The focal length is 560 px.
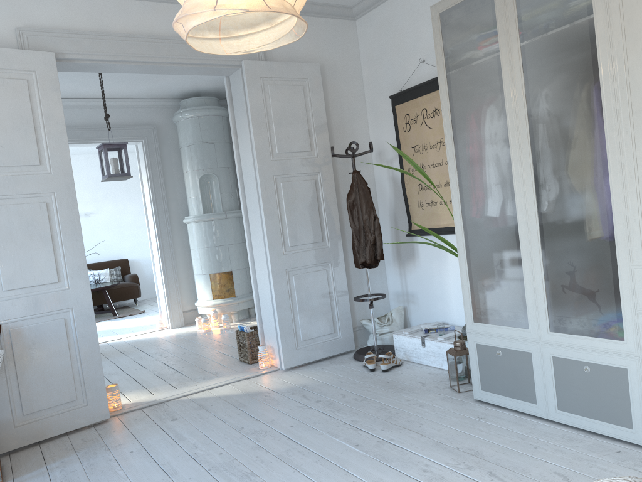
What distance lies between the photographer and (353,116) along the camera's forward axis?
470 centimetres

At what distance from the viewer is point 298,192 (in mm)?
4312

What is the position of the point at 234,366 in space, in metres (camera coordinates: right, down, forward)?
(-0.72, 0.95, 4.59)

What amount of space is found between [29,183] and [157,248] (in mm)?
3536

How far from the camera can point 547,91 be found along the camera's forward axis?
17.0 feet

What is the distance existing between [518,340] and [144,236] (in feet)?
29.7

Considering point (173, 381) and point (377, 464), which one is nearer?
point (377, 464)

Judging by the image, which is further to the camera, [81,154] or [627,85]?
[81,154]

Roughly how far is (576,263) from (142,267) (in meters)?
8.22

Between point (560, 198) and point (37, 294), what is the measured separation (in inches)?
165

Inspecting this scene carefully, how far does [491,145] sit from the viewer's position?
5253 mm

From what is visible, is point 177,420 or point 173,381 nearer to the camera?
point 177,420

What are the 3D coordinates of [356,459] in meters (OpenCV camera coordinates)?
(0.16, 0.96, 2.58)

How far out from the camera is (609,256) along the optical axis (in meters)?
4.69

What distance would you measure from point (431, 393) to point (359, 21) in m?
3.12

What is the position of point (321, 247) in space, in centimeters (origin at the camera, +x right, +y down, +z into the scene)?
(1, -3, 442)

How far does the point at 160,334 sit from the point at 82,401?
10.3 ft

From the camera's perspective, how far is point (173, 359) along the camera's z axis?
5.15 metres

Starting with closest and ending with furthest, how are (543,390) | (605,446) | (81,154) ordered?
1. (605,446)
2. (543,390)
3. (81,154)

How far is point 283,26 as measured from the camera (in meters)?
1.49

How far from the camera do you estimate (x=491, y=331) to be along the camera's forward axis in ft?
9.65

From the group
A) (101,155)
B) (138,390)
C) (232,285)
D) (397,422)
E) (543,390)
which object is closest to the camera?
(543,390)

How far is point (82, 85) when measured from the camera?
5.81m
